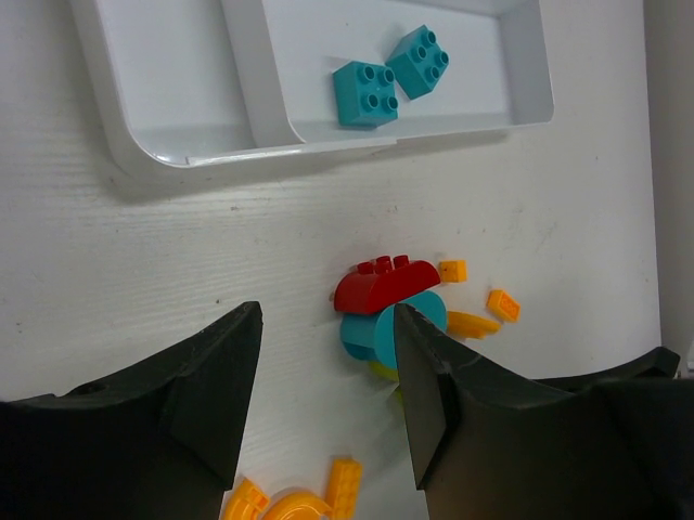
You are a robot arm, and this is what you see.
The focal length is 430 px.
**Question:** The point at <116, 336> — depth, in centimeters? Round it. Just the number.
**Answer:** 19

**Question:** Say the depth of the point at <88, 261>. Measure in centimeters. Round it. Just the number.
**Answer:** 18

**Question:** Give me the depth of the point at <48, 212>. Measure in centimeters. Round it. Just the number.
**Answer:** 17

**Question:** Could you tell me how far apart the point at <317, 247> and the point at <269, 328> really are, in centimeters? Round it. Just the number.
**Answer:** 6

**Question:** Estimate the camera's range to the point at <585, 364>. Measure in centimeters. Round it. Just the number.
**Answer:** 46

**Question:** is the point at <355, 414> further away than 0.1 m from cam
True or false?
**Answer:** True

